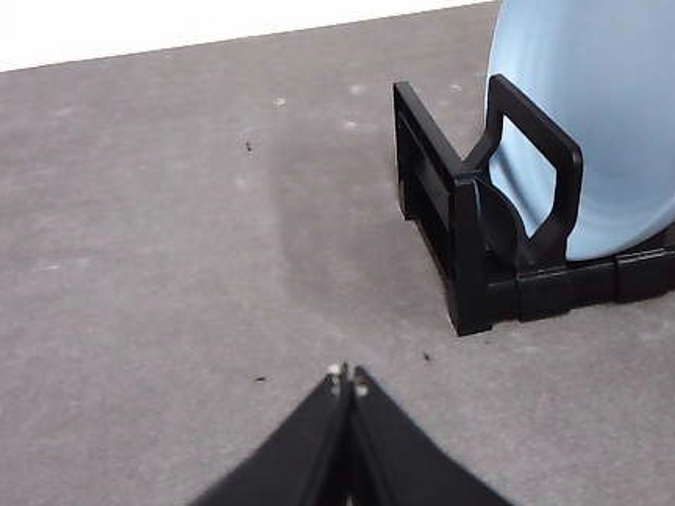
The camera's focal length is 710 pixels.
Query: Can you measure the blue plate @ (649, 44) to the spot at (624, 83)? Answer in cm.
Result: 2 cm
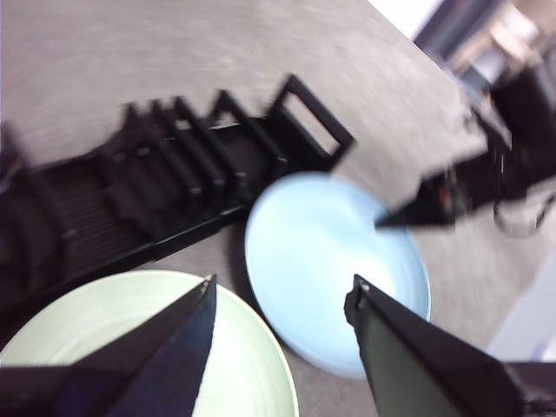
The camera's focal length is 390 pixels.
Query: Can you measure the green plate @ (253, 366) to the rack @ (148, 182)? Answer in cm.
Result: 19 cm
